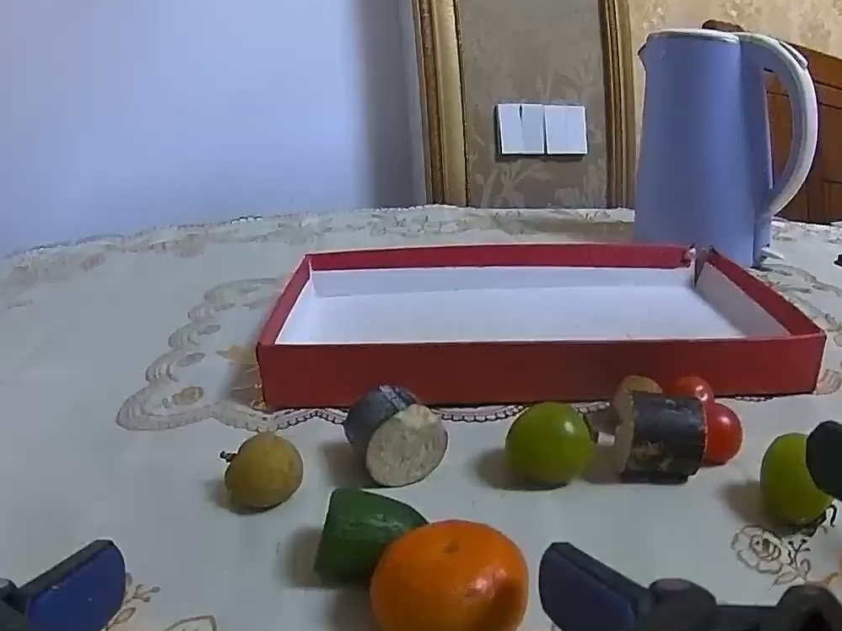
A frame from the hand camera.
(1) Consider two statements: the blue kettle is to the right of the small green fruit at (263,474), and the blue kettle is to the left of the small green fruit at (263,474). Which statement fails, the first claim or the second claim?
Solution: the second claim
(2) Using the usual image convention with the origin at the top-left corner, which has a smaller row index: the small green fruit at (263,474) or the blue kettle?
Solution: the blue kettle
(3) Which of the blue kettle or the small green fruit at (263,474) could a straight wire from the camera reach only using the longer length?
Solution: the blue kettle
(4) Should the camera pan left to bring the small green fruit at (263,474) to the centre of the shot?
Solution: yes
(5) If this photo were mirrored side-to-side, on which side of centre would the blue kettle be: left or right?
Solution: left
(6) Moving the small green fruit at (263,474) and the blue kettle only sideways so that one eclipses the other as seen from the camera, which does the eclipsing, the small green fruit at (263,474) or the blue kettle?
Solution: the small green fruit
